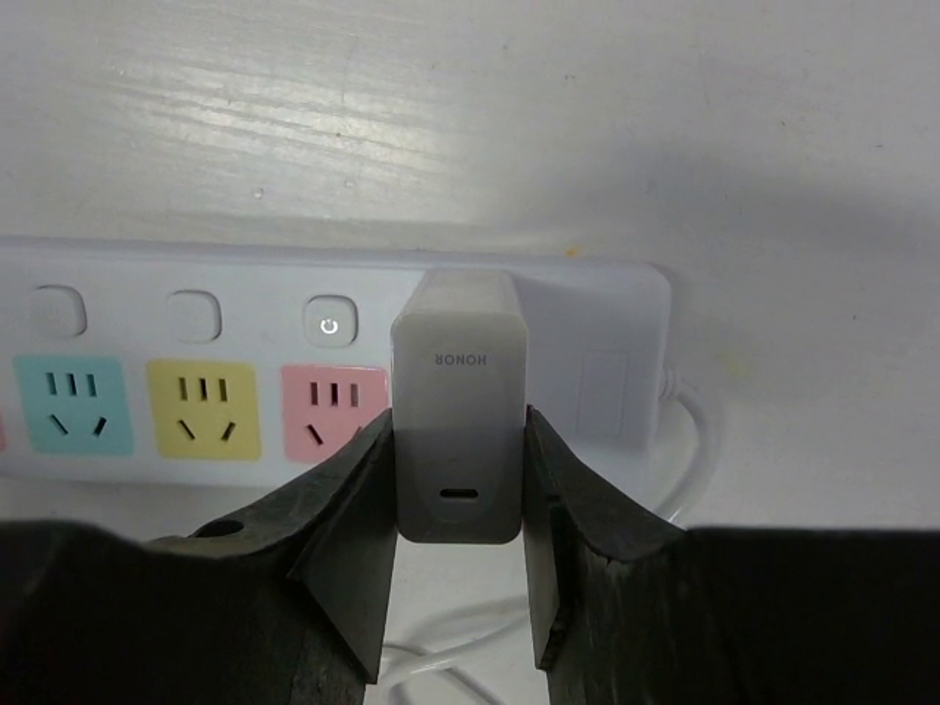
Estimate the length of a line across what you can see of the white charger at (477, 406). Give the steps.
Actual size ≈ 2.7 cm
Edges: (392, 406), (525, 406)
Size in pixels = 525 - 392 = 133 px
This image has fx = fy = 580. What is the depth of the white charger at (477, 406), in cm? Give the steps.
Distance = focal length * actual size / size in pixels = 580 * 2.7 / 133 = 11.8 cm
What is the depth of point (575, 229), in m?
0.18
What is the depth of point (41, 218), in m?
0.17
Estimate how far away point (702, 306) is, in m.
0.18
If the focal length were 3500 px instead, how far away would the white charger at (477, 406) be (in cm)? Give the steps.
Distance = focal length * actual size / size in pixels = 3500 * 2.7 / 133 = 71.1 cm
